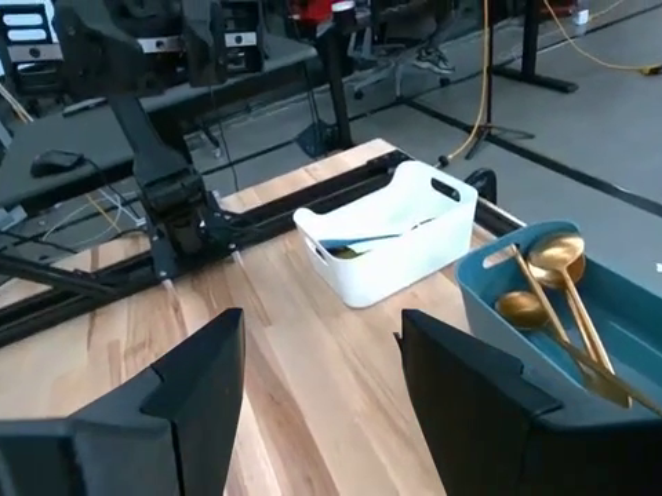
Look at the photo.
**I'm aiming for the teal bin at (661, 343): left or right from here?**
right

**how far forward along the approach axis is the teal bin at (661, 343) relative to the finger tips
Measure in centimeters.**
23.5 cm

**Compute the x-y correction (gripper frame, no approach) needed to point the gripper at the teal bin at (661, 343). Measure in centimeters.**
right: 31.4 cm, then down: 15.8 cm

